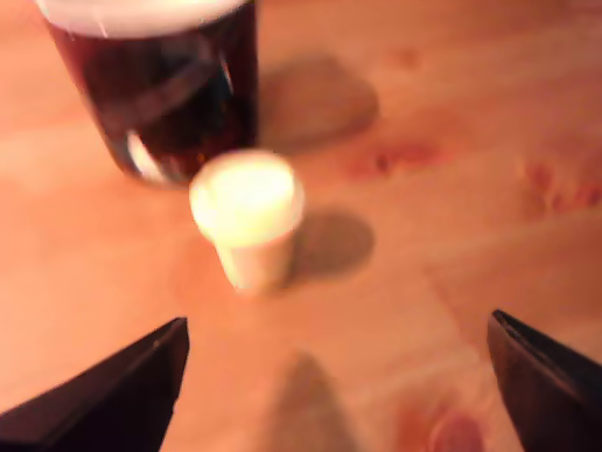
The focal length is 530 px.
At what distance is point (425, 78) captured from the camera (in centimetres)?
29.1

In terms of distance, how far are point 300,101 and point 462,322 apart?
149 millimetres

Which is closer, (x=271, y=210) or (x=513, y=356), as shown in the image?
(x=513, y=356)

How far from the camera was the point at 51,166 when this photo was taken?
9.66 inches

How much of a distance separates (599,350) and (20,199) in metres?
0.23

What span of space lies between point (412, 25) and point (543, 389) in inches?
11.08

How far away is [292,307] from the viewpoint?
0.19m

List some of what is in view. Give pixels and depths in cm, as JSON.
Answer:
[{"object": "cream coffee capsule", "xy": [246, 215], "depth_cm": 16.1}]

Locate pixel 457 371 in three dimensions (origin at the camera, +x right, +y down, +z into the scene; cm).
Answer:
(5.0, 4.7, 17.1)

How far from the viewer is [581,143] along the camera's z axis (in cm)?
24.9

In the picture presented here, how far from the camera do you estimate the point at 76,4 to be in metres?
0.21

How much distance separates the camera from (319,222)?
0.22m

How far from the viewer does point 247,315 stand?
187 mm

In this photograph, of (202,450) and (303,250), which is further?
(303,250)

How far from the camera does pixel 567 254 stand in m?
0.20

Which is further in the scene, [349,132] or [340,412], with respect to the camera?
[349,132]

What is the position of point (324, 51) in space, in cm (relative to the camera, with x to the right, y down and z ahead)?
(1.4, -10.4, 31.3)

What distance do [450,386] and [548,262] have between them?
0.222 ft
